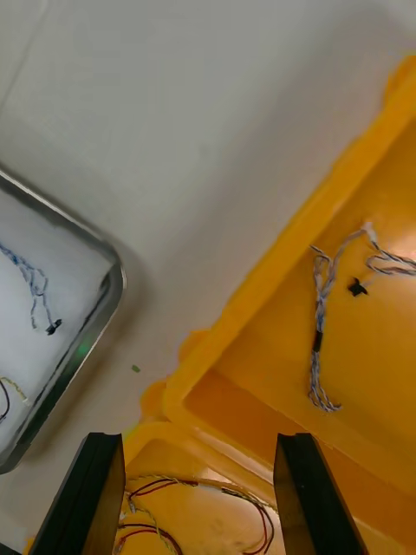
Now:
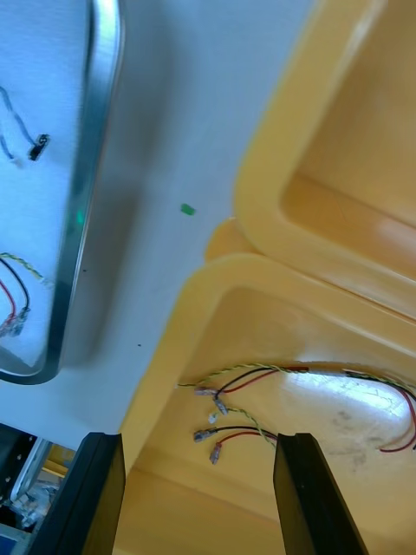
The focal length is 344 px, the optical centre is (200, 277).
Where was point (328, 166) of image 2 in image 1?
[220, 364]
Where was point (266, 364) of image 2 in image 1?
[169, 476]
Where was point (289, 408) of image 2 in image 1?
[181, 513]
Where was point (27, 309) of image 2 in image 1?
[4, 416]
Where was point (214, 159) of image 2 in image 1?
[157, 347]
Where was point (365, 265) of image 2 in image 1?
[221, 438]
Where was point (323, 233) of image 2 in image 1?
[203, 419]
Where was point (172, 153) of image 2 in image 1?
[134, 339]
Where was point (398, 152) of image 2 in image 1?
[257, 365]
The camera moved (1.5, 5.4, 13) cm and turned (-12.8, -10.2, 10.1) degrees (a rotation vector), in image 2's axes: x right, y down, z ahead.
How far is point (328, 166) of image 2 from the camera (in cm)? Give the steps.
Match in image 1: (220, 364)
Lens distortion: small
Without the rotation = (220, 364) rotated by (12.8, 10.2, -10.1) degrees = (290, 277)
Disparity in y = 277 - 166 = 111 px
Pixels from centre = 277 - 277 = 0 px
Depth = (focal length × move down - pixels from centre × move ahead) / disparity = (344 × 5.4 - 0 × 13) / 111 = (1857.6 - 0) / 111 = 1857.6 / 111 = 16.7 cm
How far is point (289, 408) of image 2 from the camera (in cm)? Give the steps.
Match in image 1: (181, 513)
Lens distortion: small
Without the rotation = (181, 513) rotated by (12.8, 10.2, -10.1) degrees = (272, 411)
Disparity in x = 272 - 289 = -17 px
Pixels from centre = 272 - 200 = 72 px
Depth = (focal length × move right - pixels from centre × move ahead) / disparity = (344 × 1.5 - 72 × 13) / (-17) = (516 - 936) / (-17) = -420 / (-17) = 24.7 cm
